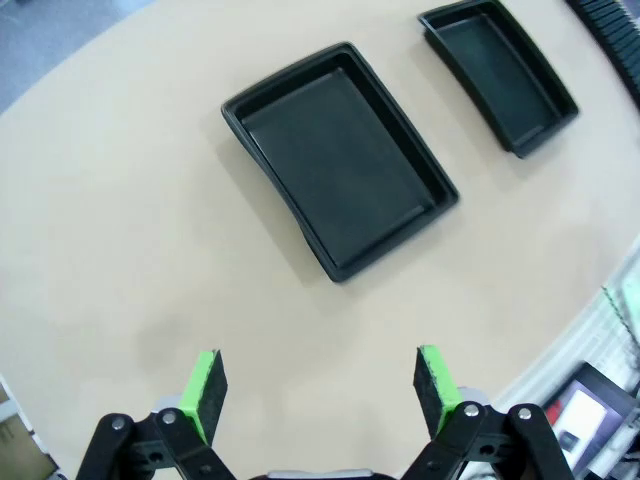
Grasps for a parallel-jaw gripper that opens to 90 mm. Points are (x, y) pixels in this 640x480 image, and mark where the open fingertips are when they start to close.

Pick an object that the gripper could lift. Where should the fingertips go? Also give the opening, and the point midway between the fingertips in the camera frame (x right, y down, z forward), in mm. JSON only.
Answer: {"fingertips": [[374, 138], [412, 116]], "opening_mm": 48, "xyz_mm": [71, -113, 330]}

